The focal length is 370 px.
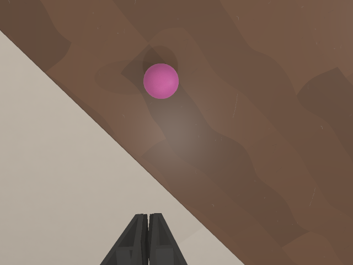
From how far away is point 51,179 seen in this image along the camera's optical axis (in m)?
1.525

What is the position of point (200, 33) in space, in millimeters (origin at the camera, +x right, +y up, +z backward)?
(27, 112, -417)

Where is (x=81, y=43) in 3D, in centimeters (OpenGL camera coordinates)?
(-10.7, 10.0, -41.8)

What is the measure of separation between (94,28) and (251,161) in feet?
0.833

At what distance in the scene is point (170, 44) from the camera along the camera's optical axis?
421 millimetres

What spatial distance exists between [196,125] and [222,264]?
1428 mm

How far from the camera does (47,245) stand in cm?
166.2

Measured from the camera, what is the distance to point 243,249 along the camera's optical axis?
1.780ft

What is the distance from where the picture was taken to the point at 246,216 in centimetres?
51.9

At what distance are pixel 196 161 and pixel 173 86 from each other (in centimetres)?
12.0

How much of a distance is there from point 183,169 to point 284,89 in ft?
0.537

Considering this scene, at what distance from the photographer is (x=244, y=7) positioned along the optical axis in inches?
16.02

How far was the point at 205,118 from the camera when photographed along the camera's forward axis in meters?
0.458

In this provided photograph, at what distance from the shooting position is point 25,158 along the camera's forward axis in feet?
4.867

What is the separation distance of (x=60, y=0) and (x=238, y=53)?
20.5 centimetres

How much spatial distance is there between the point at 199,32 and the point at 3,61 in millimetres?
1126

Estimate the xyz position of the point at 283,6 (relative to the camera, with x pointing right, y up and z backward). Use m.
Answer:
(0.119, 0.139, -0.408)

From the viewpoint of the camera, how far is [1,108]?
1398 mm
